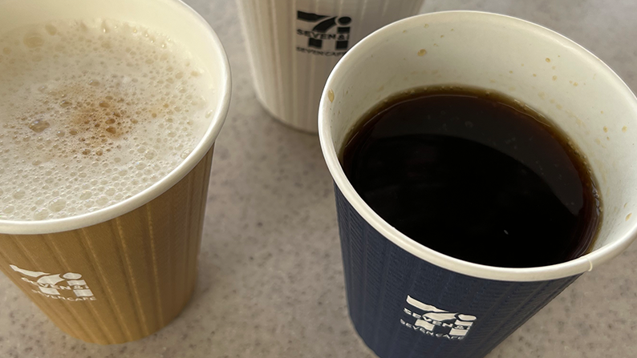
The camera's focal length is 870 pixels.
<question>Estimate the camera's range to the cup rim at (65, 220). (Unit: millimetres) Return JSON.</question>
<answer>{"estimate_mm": 176}</answer>
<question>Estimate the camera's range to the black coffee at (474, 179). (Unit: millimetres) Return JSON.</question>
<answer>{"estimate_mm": 221}</answer>
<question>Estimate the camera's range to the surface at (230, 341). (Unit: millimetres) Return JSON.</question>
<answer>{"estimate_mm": 241}</answer>
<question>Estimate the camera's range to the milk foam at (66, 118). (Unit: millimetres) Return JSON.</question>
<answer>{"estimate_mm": 214}</answer>
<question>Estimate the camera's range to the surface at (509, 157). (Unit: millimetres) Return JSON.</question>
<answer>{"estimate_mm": 227}</answer>
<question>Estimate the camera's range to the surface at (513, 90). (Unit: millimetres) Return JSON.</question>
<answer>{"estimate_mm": 231}</answer>
